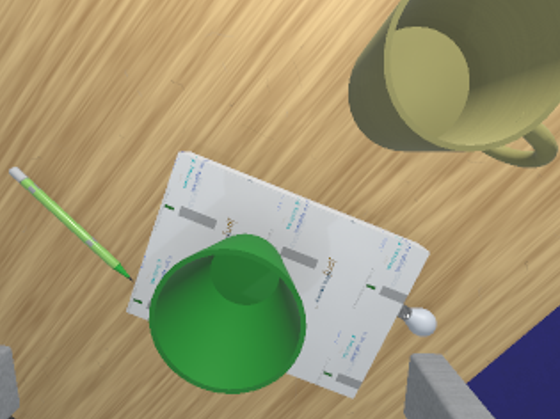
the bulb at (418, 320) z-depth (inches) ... 10.5
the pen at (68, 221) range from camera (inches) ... 10.7
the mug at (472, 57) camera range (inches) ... 9.4
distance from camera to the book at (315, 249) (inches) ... 9.9
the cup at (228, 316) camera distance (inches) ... 9.4
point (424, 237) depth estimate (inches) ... 10.8
